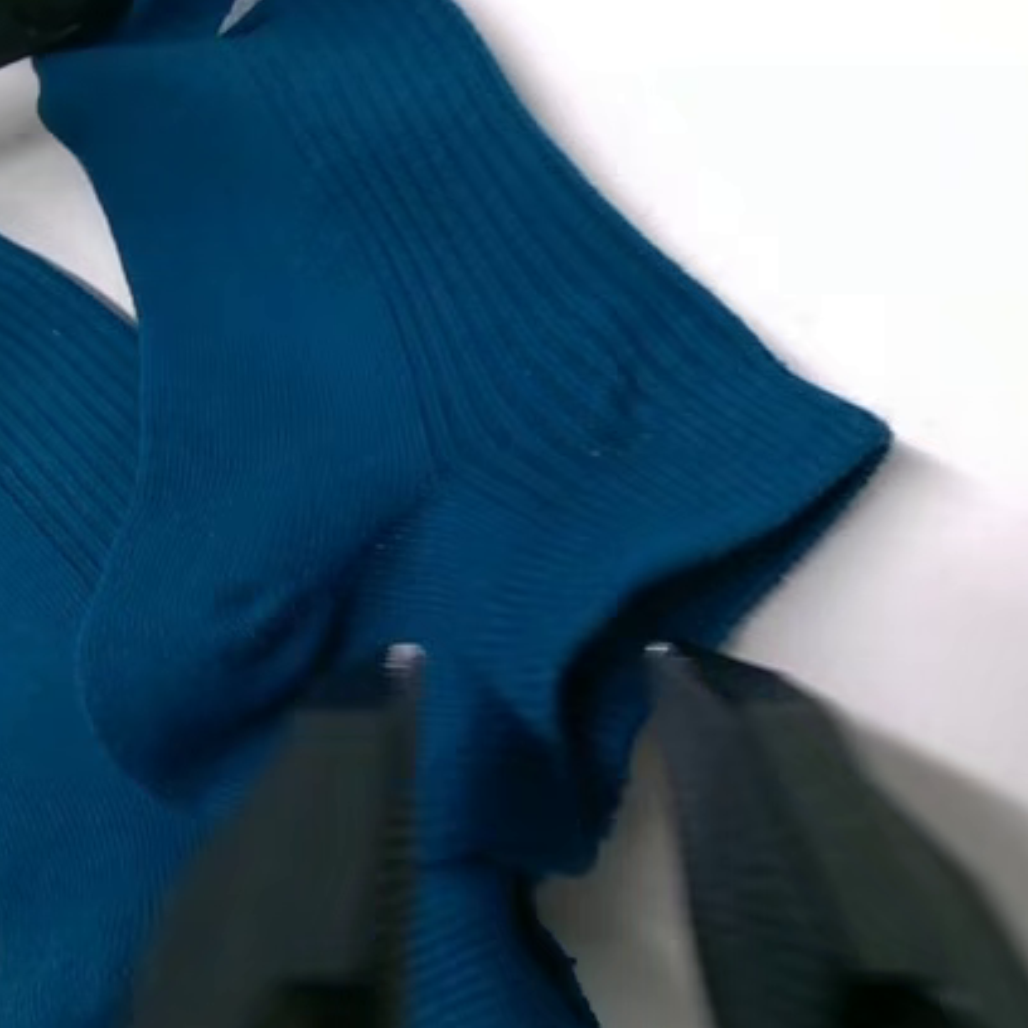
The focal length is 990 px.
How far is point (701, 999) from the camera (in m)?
0.100
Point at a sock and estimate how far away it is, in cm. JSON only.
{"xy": [414, 348], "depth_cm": 13.4}
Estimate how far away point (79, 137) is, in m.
0.185
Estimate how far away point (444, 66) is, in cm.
14.6
